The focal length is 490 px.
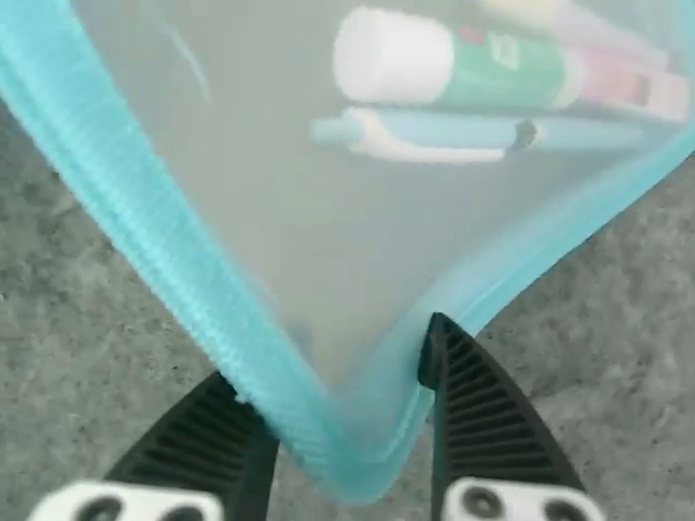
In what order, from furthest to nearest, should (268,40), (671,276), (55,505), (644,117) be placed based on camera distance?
(671,276) → (644,117) → (268,40) → (55,505)

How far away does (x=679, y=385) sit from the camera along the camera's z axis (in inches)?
8.16

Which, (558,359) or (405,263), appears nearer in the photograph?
(405,263)

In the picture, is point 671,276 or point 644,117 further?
point 671,276

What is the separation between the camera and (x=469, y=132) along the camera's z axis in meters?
0.167

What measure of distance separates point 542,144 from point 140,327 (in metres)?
0.157

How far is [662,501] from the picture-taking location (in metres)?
0.213

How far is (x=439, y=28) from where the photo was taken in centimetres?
16.2

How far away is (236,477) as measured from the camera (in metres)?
0.080

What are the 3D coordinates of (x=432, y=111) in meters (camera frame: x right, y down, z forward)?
(0.028, -0.050, 0.164)

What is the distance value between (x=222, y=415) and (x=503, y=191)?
0.402 ft

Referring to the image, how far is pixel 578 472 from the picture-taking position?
207mm

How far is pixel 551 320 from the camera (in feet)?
0.647

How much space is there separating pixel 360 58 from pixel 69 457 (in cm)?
17.4

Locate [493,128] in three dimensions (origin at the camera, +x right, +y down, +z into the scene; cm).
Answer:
(5.0, -4.5, 16.8)

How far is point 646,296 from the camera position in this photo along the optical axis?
201mm

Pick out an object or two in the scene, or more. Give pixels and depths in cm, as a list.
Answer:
- white-capped glue stick (435, 58): 16.1 cm
- pale blue pen (457, 131): 16.7 cm

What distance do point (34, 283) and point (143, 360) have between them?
4.5 cm
